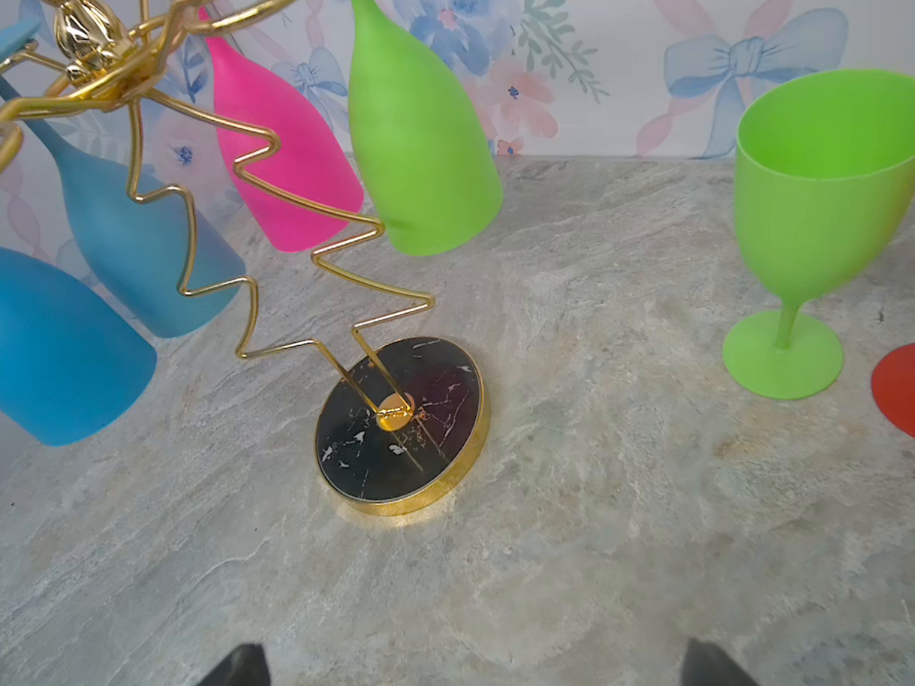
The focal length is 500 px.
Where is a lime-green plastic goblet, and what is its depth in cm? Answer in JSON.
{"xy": [840, 134], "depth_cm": 27.0}
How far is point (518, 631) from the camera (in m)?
0.32
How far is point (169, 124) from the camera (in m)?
0.72
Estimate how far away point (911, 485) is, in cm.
29.3
